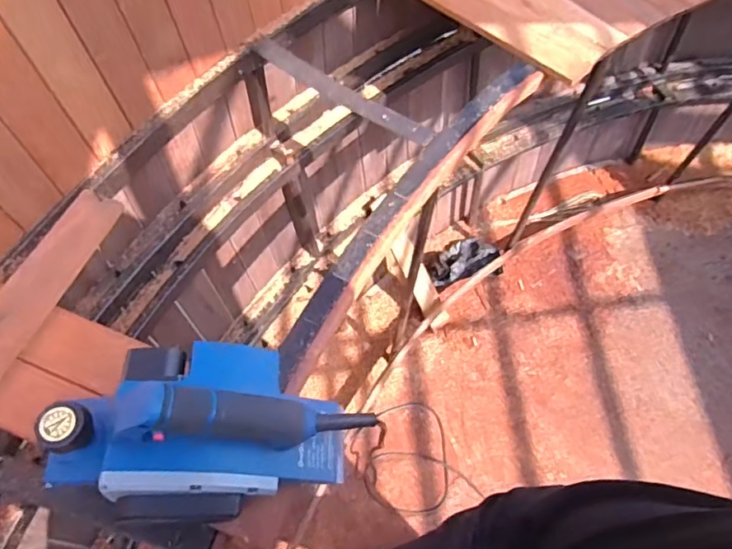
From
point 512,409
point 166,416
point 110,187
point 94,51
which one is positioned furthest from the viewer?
point 512,409

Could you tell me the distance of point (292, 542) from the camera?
1.25m

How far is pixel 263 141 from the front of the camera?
3.424 feet

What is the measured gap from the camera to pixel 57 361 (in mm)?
605

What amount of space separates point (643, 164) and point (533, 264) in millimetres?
593

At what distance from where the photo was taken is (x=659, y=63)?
1.66 m

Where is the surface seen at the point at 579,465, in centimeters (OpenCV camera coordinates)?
(52.0, 46.3, 137.3)

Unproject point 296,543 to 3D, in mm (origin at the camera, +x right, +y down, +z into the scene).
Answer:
(-155, 597, 1254)

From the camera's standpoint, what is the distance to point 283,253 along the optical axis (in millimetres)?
1259

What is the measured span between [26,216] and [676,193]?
1.79 meters

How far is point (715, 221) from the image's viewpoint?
1.80 metres

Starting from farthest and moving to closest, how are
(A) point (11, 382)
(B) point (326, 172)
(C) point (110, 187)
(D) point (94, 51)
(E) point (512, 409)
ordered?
(E) point (512, 409)
(B) point (326, 172)
(C) point (110, 187)
(D) point (94, 51)
(A) point (11, 382)

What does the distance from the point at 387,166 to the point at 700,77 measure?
3.504ft

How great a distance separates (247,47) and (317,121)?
0.897 feet

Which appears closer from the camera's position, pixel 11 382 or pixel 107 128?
pixel 11 382

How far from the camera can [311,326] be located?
636 millimetres

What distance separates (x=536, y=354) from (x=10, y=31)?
1.33 m

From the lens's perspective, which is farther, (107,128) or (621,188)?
(621,188)

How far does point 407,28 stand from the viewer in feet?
3.97

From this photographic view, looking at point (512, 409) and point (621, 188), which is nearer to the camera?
point (512, 409)

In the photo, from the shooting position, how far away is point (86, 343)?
0.62m

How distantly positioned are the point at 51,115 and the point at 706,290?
5.714 feet

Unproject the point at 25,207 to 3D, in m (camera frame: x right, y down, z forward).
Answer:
(-0.403, -0.080, 0.670)
